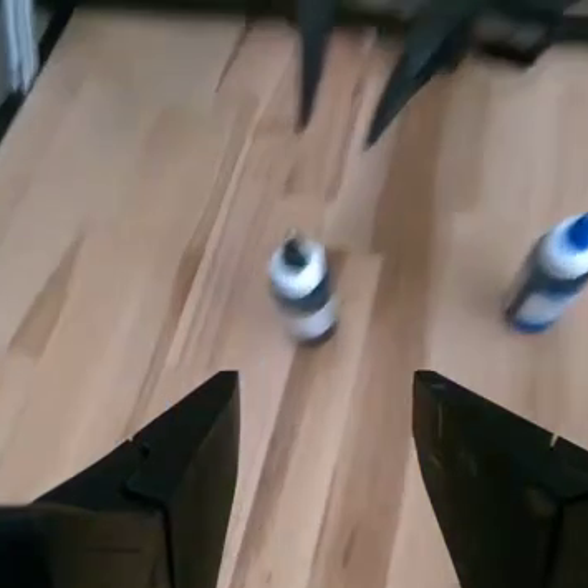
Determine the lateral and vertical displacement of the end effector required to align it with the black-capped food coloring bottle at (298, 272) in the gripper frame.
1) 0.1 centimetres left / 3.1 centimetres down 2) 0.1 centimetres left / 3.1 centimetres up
1

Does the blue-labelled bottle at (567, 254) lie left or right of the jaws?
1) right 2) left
1

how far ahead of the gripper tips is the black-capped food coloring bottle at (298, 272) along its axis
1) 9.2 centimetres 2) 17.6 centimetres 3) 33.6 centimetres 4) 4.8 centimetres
2

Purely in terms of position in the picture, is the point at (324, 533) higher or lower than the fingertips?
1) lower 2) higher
1

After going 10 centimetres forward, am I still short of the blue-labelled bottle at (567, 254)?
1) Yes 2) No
1

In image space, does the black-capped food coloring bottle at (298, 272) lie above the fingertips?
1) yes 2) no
1

